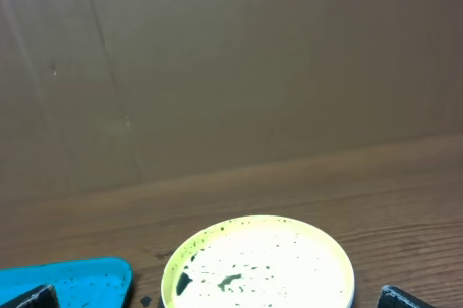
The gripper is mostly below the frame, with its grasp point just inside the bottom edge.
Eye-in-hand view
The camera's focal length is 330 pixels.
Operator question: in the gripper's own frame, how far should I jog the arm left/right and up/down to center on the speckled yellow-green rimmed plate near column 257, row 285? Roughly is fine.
right by 41 mm, down by 161 mm
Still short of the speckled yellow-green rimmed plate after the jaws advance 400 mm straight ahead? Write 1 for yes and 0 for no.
0
